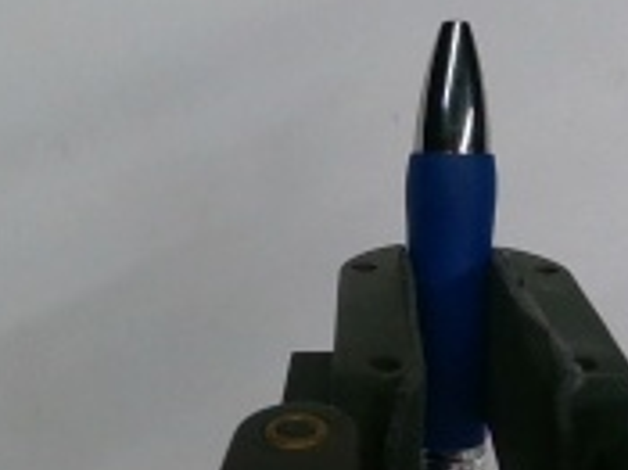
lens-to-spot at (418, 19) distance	8.3 inches
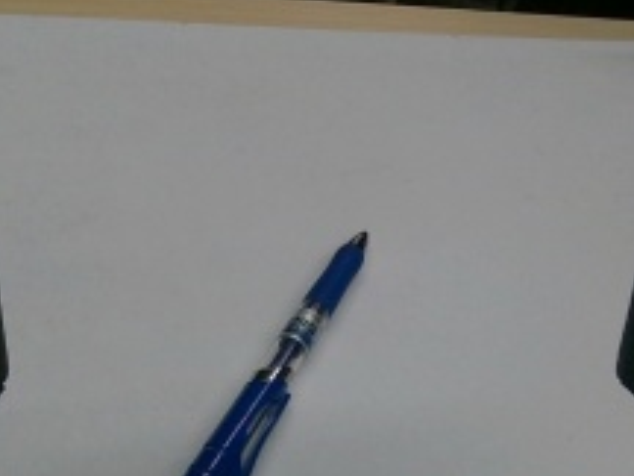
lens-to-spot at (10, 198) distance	9.7 inches
